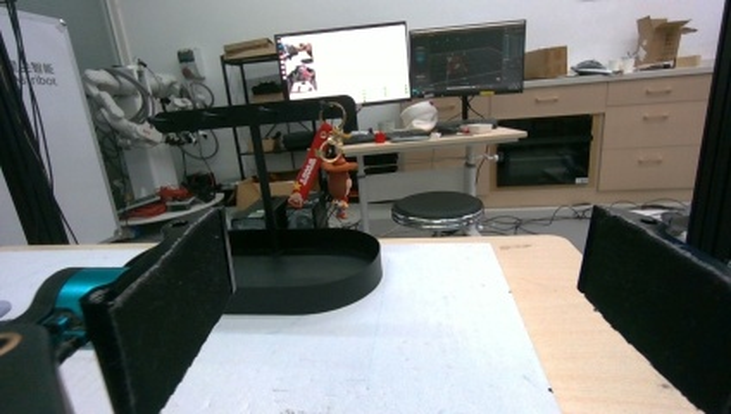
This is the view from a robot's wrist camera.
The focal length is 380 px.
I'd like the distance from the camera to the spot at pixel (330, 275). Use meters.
Roughly 0.43 meters.
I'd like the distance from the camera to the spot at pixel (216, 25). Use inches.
It's about 123 inches away.
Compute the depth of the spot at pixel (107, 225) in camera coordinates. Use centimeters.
It's roughly 229 centimeters from the lens.
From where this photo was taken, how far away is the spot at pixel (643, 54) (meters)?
Looks like 2.50 meters.
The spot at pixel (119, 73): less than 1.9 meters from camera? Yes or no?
no
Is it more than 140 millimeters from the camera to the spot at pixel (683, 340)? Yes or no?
no
